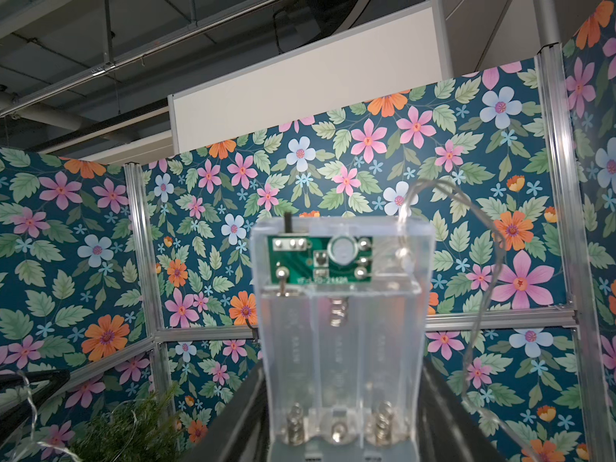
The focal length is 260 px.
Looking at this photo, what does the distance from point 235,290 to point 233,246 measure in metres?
0.129

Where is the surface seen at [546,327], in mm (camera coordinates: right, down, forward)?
(517, 196, 510)

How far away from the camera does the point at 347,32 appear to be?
766 mm

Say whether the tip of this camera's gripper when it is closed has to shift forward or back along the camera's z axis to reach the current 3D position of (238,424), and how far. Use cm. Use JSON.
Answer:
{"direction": "back", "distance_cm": 2.2}

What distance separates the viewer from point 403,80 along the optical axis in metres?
0.711

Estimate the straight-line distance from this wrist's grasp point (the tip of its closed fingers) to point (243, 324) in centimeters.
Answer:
78.6

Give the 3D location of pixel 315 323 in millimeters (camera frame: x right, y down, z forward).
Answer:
(3, 25, 76)

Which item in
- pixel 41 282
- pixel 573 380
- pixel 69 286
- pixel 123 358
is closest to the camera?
pixel 573 380

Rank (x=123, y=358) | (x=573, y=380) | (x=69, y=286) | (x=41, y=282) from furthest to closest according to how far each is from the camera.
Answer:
(x=123, y=358), (x=69, y=286), (x=41, y=282), (x=573, y=380)

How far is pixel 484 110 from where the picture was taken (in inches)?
21.67

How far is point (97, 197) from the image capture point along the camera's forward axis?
85.3cm

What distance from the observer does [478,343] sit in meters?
0.560

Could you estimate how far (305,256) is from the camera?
73 mm

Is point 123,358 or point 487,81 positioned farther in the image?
point 123,358

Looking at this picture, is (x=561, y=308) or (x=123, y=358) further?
(x=123, y=358)

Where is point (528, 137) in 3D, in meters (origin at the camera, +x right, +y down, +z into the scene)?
(0.493, -0.195, 0.523)

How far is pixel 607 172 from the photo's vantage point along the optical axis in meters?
0.398

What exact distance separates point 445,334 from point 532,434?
266mm

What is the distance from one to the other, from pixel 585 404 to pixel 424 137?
25.11 inches

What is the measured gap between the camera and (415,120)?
0.602 metres

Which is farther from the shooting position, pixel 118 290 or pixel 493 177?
pixel 118 290

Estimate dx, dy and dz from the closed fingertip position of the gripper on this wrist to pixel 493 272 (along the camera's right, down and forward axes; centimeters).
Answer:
(41.6, 4.0, 45.8)

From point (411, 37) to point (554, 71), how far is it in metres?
0.365

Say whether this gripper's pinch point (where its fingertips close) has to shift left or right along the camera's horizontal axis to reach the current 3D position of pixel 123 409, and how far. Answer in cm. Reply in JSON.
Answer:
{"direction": "left", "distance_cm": 38.7}

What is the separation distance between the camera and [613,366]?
435 millimetres

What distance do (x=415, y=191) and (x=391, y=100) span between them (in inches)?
8.86

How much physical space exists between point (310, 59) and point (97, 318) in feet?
3.134
